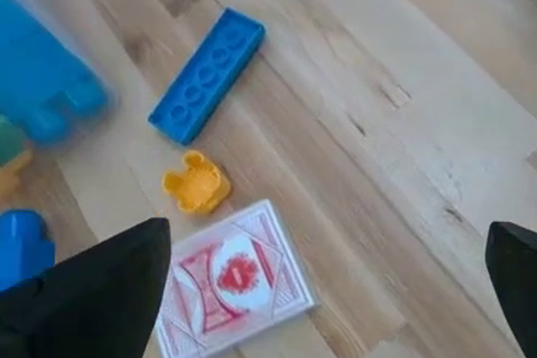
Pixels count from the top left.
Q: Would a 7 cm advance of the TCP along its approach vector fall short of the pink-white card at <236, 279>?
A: yes
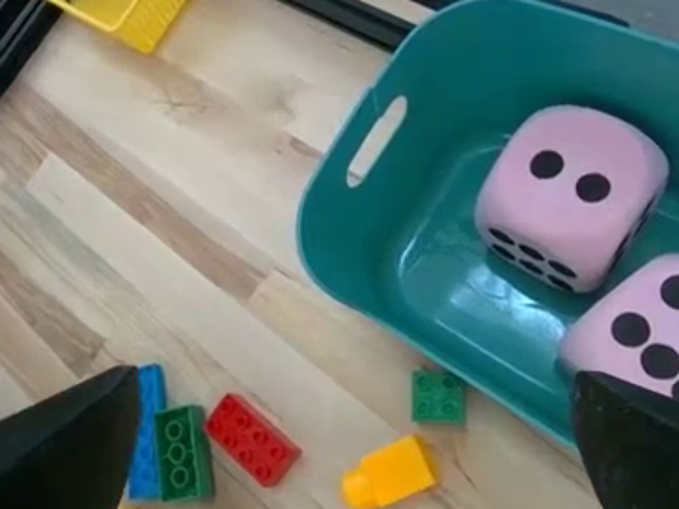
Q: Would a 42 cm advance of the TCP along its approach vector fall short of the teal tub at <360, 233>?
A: no
